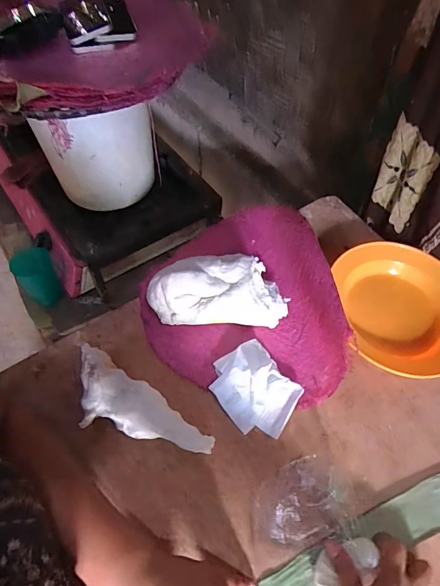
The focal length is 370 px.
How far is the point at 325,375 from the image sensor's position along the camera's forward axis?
0.505 meters

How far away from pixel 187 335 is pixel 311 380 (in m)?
0.184

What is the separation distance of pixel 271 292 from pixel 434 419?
279 mm

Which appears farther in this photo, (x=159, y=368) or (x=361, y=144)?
(x=361, y=144)

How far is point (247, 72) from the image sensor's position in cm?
105.5

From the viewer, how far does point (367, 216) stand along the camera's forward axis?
67.0 cm

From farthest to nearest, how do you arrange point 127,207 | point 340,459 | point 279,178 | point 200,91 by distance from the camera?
point 200,91
point 279,178
point 127,207
point 340,459

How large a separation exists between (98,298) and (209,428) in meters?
0.444

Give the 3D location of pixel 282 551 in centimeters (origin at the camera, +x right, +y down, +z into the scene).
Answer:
(7.0, 29.0, 41.5)

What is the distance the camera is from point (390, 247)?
1.975ft

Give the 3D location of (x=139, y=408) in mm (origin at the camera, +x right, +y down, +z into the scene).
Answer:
(-98, 141, 451)

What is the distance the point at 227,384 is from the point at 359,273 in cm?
28.9

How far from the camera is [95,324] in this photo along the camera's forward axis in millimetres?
546

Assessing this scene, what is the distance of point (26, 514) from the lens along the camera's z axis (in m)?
0.282

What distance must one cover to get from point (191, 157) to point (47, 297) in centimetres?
65.8

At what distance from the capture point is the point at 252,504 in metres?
0.438

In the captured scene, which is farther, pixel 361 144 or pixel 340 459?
pixel 361 144

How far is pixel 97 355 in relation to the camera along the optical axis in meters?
0.477

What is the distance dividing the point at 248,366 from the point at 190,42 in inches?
25.96

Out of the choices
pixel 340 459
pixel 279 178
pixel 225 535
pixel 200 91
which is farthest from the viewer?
pixel 200 91

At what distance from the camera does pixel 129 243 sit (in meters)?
0.704

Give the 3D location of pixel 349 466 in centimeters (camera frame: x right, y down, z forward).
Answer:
(16.2, 21.8, 46.5)
